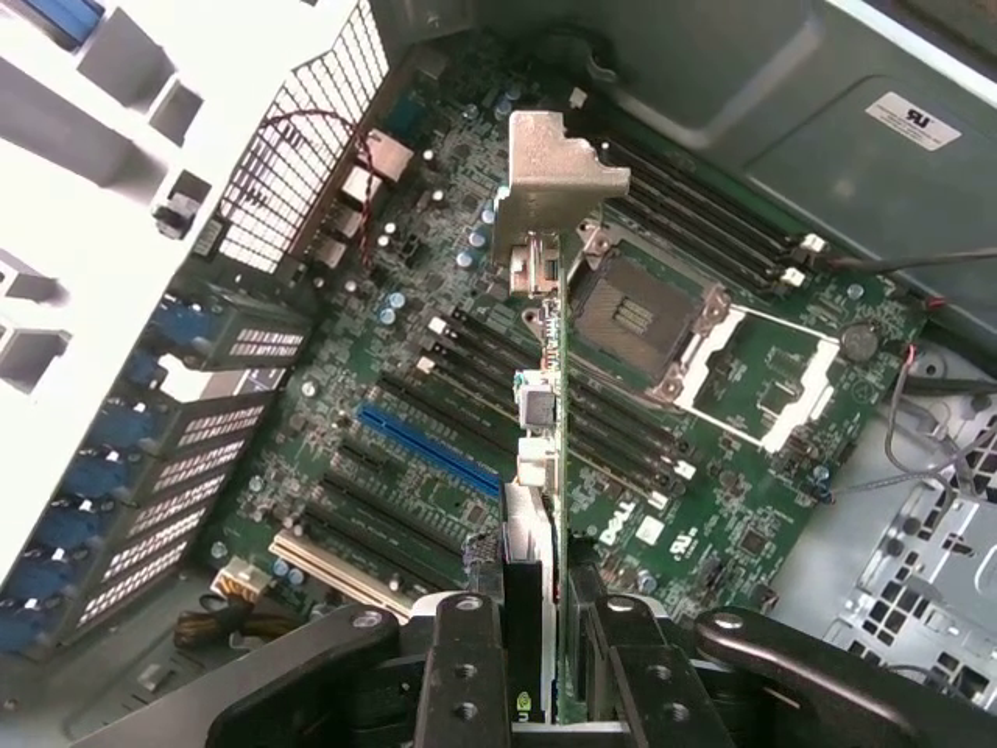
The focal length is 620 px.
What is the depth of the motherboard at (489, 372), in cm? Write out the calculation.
True size ≈ 29.4 cm
Edges: (315, 281), (798, 534)
Size in pixels = √((798 − 315)² + (534 − 281)²) = 545 px
Distance from the camera = focal length × true size / size in pixels = 620 × 29.4 / 545 = 33.4 cm
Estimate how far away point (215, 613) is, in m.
0.270
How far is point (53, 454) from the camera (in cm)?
17.7
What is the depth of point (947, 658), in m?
0.294
